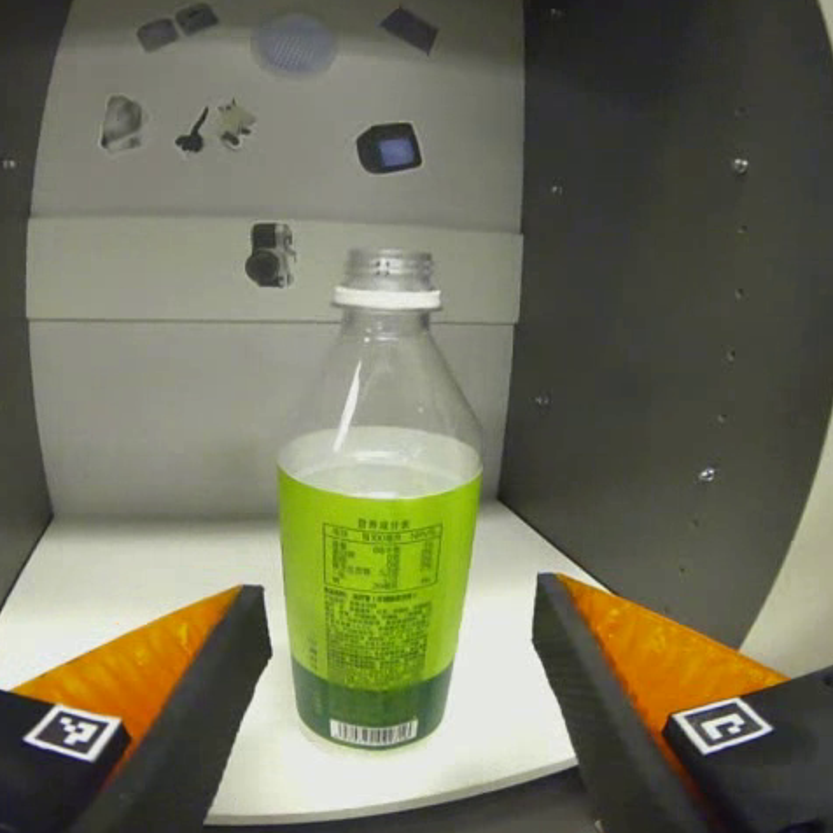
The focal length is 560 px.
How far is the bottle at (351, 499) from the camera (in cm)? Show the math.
Real span ≈ 5.5 cm
Endpoints: (279, 499), (478, 499)
Span in pixels = 478 - 279 = 199 px
Distance = focal length · real span / span in pixels = 560 · 5.5 / 199 = 15.5 cm
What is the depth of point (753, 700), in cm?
6.3
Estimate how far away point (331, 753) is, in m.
0.16
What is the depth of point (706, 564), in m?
0.22
